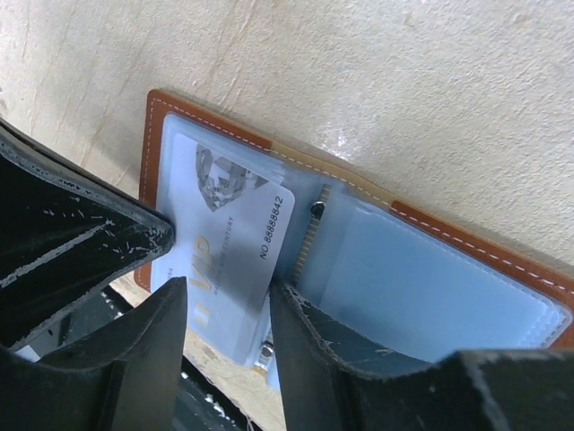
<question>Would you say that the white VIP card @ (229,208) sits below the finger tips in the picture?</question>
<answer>No.</answer>
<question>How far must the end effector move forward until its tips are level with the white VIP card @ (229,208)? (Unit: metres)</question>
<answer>0.017 m.</answer>
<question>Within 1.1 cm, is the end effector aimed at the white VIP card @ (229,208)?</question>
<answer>No.</answer>
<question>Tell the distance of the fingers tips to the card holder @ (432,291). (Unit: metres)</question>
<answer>0.070 m.</answer>
